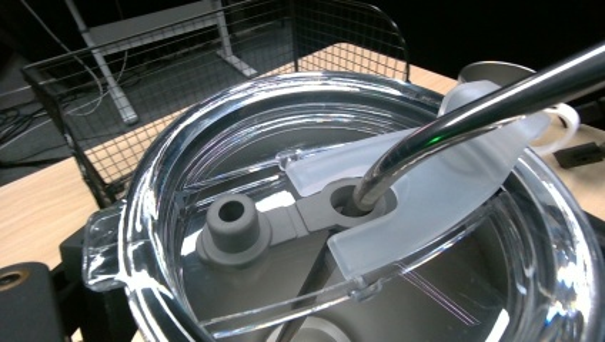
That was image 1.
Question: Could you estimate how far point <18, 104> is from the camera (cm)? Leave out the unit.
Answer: 192.1

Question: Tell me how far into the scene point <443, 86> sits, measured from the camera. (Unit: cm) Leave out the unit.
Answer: 54.5

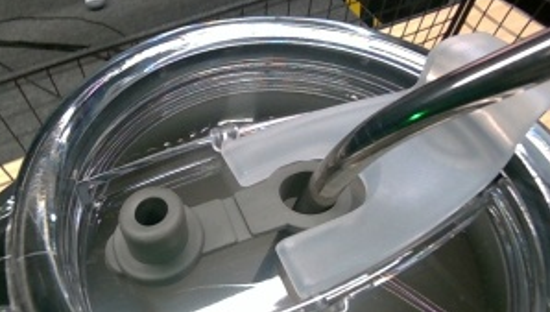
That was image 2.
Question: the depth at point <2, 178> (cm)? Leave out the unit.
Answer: 30.2

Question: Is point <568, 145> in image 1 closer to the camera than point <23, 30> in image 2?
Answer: yes

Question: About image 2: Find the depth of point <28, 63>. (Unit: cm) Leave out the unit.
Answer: 132.4

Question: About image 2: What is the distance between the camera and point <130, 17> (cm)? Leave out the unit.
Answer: 150.0

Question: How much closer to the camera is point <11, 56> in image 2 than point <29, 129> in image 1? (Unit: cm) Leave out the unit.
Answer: 39.3

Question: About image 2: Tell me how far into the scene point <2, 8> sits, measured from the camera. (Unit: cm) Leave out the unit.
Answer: 148.6

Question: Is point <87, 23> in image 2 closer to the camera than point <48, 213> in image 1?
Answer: no

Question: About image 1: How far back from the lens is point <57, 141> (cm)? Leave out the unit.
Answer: 163.9

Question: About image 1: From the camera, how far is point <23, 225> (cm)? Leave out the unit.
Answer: 36.0

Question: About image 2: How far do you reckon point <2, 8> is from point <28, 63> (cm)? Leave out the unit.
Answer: 37.7

